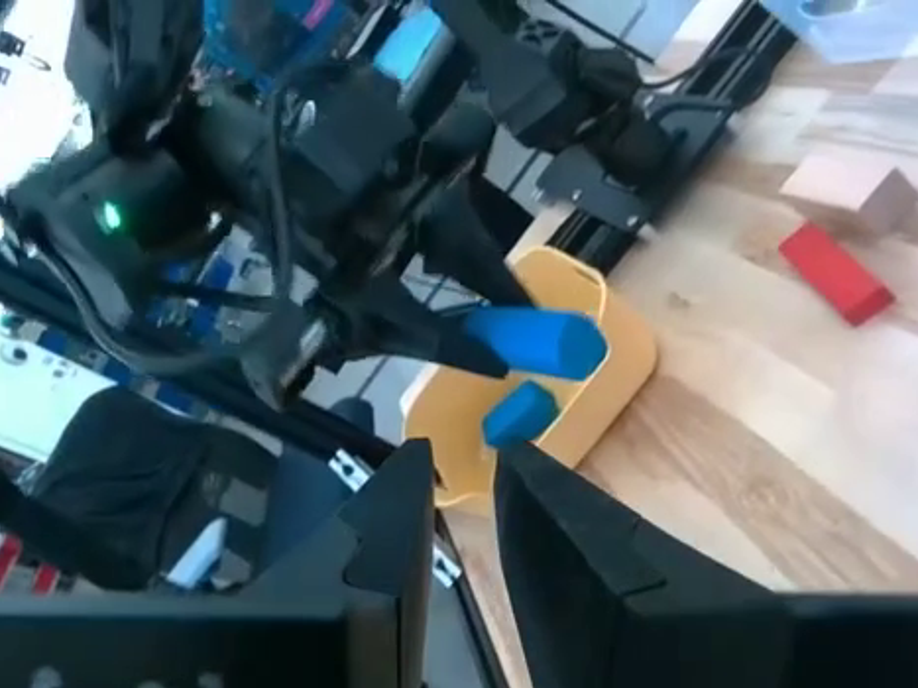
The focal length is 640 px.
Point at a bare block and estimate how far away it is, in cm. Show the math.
Position in the image: (850, 189)
Endpoints: (844, 227), (854, 155)
Span in the image = sqrt((854 - 844)^2 + (227 - 155)^2) = 73 px
Actual span ≈ 4.2 cm
Distance from the camera = focal length * actual span / span in the image = 640 * 4.2 / 73 = 36.8 cm
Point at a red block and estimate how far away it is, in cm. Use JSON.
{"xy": [826, 266], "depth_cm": 37.0}
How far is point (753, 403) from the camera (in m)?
0.384
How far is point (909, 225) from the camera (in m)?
0.357
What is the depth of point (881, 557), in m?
0.292
